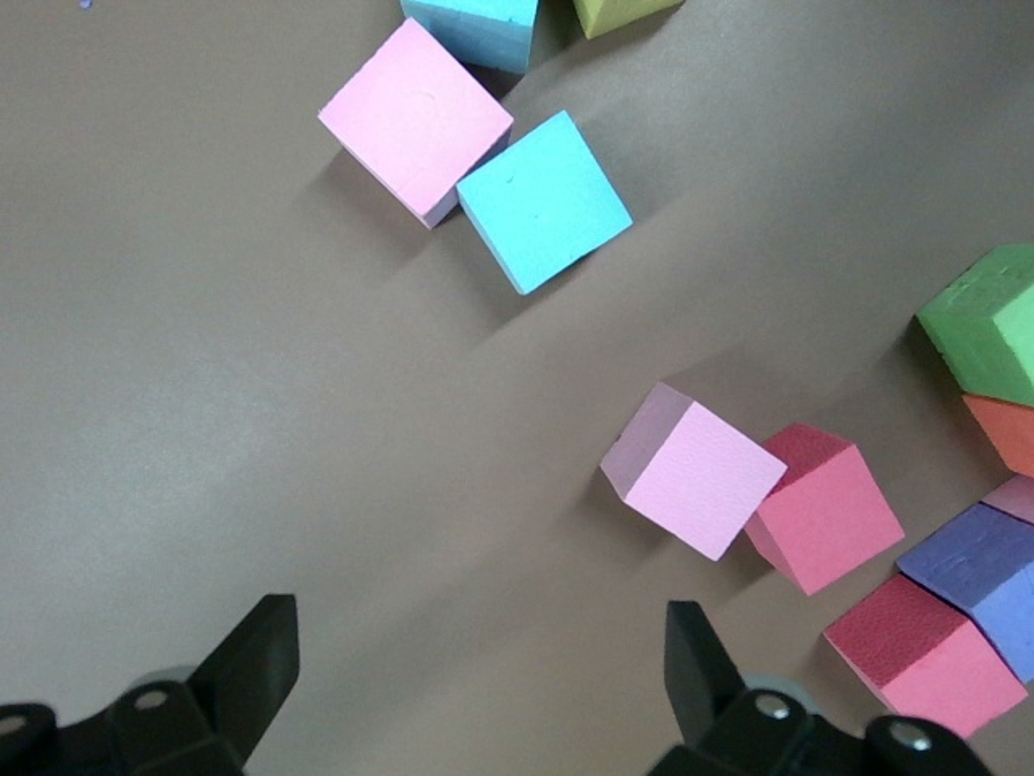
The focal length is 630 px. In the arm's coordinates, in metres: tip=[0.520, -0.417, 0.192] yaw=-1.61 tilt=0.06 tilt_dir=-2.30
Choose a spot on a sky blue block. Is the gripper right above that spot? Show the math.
Sky blue block: at (543, 206)
Going straight down, the gripper lands at: (488, 460)
Gap right in the image ≈ 0.029 m
Gap up in the image ≈ 0.130 m
Image right, in the arm's axes = (cos(yaw), sin(yaw)) = (cos(-1.61), sin(-1.61)) = (-0.039, -0.999)
Image up, in the arm's axes = (-sin(yaw), cos(yaw)) = (0.999, -0.039)
Move = gap right × image right + gap up × image up = 0.029 × (-0.039, -0.999) + 0.130 × (0.999, -0.039) = (0.129, -0.034) m
Goal = tip + move = (0.520, -0.417) + (0.129, -0.034) = (0.649, -0.451) m
Distance to move = √(0.129² + (-0.034)²) = 0.133 m
Lined up (within 0.02 m)? 0.133 ≥ 0.02, so no
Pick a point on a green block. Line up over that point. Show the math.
Green block: at (978, 322)
Going straight down, the gripper lands at: (488, 460)
Gap right in the image ≈ 0.250 m
Gap up in the image ≈ 0.074 m
Image right, in the arm's axes = (cos(yaw), sin(yaw)) = (cos(-1.61), sin(-1.61)) = (-0.039, -0.999)
Image up, in the arm's axes = (-sin(yaw), cos(yaw)) = (0.999, -0.039)
Move = gap right × image right + gap up × image up = 0.250 × (-0.039, -0.999) + 0.074 × (0.999, -0.039) = (0.064, -0.253) m
Goal = tip + move = (0.520, -0.417) + (0.064, -0.253) = (0.584, -0.670) m
Distance to move = √(0.064² + (-0.253)²) = 0.261 m
Already lined up (within 0.02 m)? 0.261 ≥ 0.02, so no
